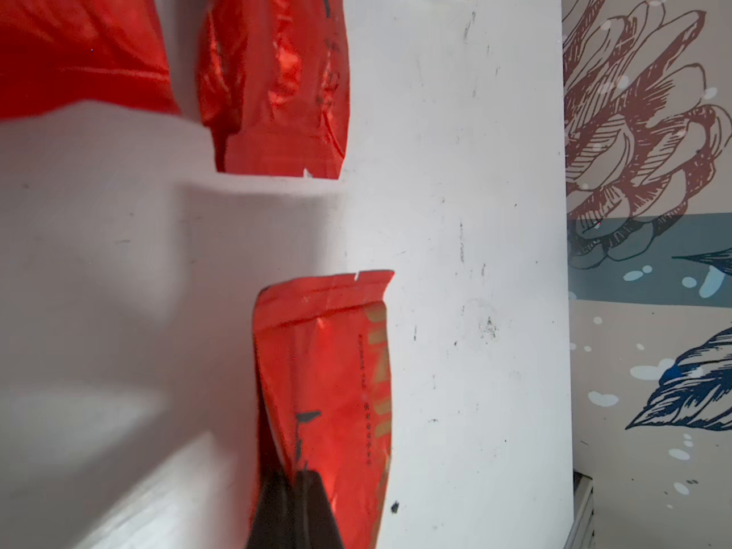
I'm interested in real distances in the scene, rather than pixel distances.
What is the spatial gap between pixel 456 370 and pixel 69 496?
19.3 cm

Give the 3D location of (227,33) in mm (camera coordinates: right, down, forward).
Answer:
(-29, -48, 76)

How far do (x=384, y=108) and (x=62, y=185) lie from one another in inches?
5.05

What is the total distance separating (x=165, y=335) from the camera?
93 mm

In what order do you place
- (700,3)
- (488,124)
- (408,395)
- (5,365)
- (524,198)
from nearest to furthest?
1. (5,365)
2. (408,395)
3. (488,124)
4. (524,198)
5. (700,3)

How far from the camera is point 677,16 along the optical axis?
0.39 m

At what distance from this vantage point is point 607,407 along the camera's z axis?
510 mm

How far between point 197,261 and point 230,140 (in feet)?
0.12

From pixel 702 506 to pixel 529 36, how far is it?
492 mm

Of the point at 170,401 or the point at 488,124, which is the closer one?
the point at 170,401

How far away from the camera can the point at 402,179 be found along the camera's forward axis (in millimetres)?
181

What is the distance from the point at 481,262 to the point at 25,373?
23.2cm

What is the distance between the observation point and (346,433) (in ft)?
0.35

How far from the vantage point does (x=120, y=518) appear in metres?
0.09

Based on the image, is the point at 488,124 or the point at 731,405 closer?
the point at 488,124

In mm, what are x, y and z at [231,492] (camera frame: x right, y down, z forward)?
(-41, 62, 111)

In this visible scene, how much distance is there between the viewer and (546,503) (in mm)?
384

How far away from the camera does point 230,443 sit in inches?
4.34

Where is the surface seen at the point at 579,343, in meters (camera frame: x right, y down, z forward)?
(0.245, 0.076, 0.508)

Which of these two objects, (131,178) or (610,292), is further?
(610,292)

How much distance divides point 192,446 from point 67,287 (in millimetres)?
53

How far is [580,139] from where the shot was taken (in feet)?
1.49

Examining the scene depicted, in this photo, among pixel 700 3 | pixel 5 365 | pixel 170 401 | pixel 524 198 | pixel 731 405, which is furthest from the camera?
pixel 731 405
